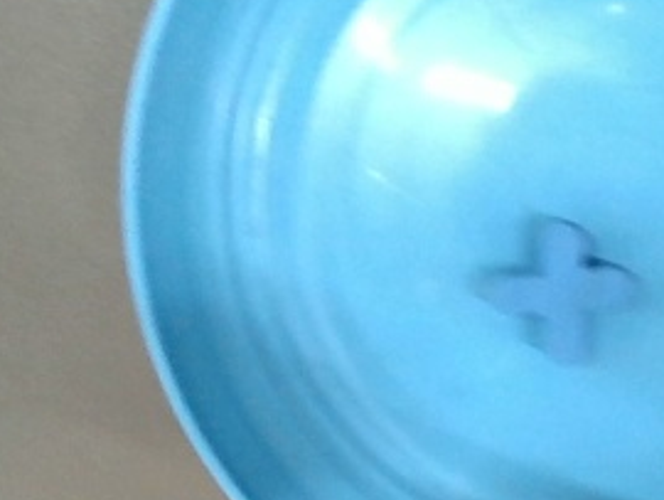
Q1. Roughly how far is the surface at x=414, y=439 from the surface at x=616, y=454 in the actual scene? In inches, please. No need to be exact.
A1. 2 in

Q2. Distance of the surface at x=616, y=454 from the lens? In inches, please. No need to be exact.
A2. 8 in

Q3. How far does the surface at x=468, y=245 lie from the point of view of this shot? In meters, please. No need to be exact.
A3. 0.21 m

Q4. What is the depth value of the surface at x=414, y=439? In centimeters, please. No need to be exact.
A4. 21 cm

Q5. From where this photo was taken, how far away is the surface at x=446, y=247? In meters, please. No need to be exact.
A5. 0.21 m

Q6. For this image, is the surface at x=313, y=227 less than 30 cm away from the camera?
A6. yep

